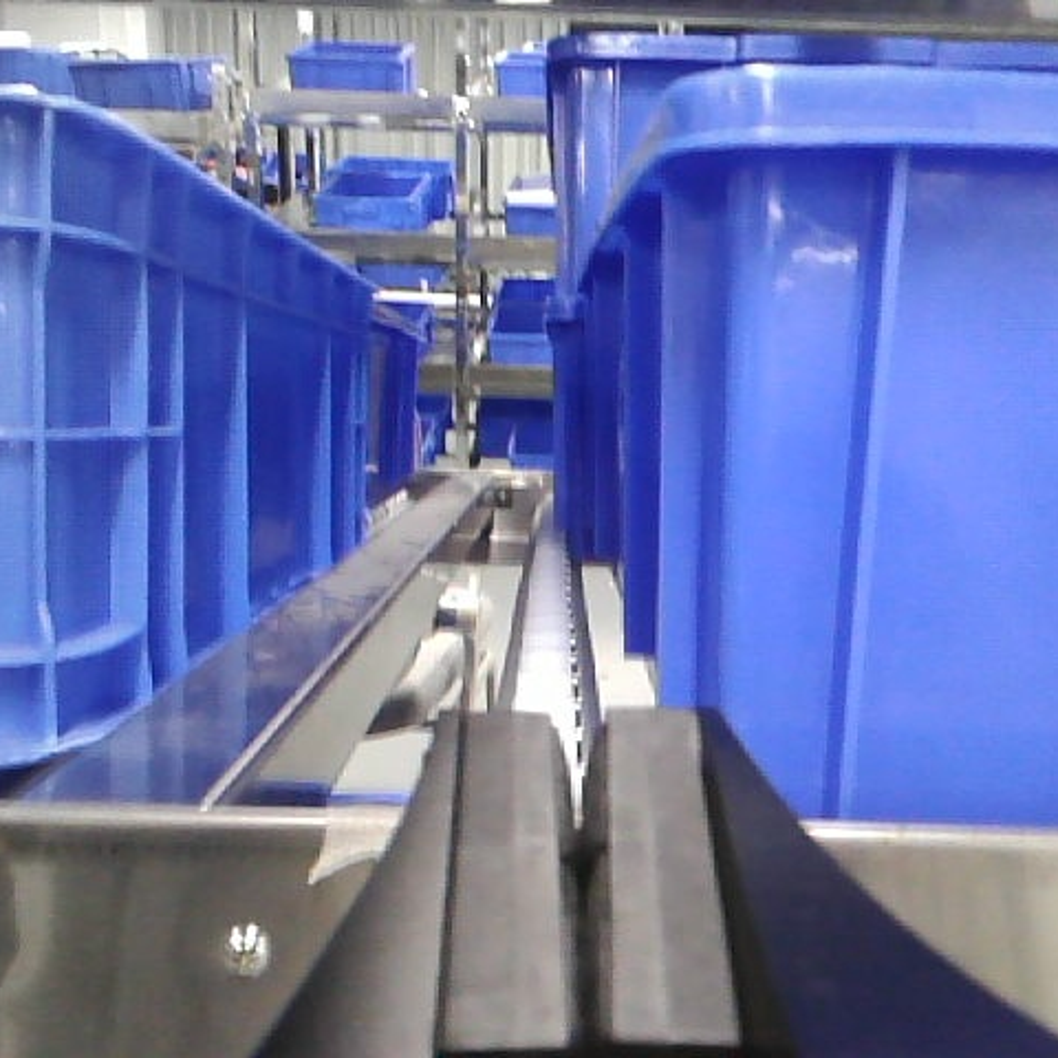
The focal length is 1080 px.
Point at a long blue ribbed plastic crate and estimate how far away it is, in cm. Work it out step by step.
Position in the image: (109, 351)
Endpoints: (121, 124), (121, 717)
Span in pixels = 717 − 124 = 593 px
Physical span ≈ 15.8 cm
Distance = focal length × physical span / span in pixels = 1080 × 15.8 / 593 = 28.8 cm
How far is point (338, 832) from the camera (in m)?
0.210
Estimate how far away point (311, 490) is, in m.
0.523
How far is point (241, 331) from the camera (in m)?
0.385
